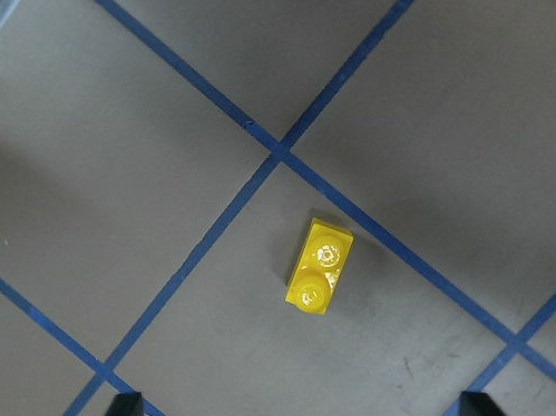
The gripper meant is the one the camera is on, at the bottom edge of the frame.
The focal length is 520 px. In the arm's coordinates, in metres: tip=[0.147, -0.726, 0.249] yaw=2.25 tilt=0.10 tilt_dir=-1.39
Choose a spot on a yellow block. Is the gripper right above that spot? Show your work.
Yellow block: at (329, 243)
Spot straight below the gripper: (310, 280)
Gap right in the picture ≈ 0.014 m
Gap up in the picture ≈ 0.026 m
Picture right, in the arm's axes = (cos(yaw), sin(yaw)) = (cos(2.25), sin(2.25)) = (-0.628, 0.778)
Picture up, in the arm's axes = (-sin(yaw), cos(yaw)) = (-0.778, -0.628)
Move = gap right × picture right + gap up × picture up = 0.014 × (-0.628, 0.778) + 0.026 × (-0.778, -0.628) = (-0.029, -0.005) m
New position = tip + move = (0.147, -0.726) + (-0.029, -0.005) = (0.118, -0.731) m
Distance to move = √((-0.029)² + (-0.005)²) = 0.029 m
Lined up (within 0.02 m)? 0.029 ≥ 0.02, so no
